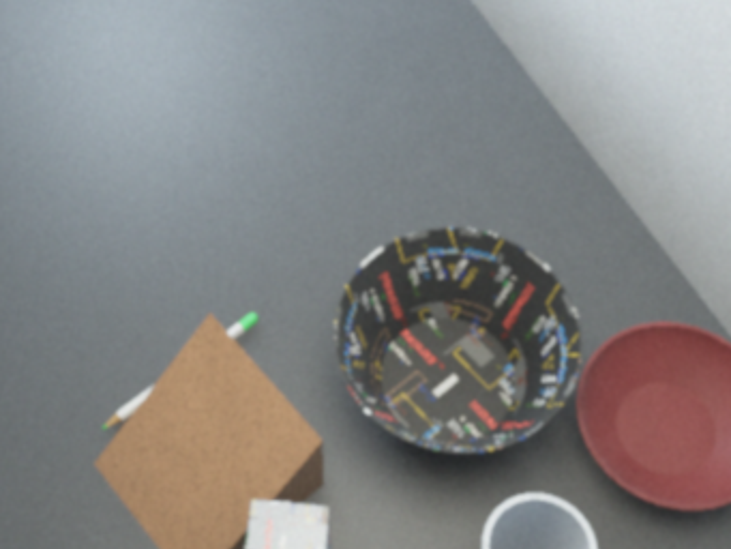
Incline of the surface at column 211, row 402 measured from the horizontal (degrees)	39
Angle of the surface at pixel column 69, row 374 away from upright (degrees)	90
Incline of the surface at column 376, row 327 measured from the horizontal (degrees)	66
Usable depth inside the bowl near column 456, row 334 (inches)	3.0
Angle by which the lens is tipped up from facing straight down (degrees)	27
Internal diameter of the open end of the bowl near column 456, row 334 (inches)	6.4
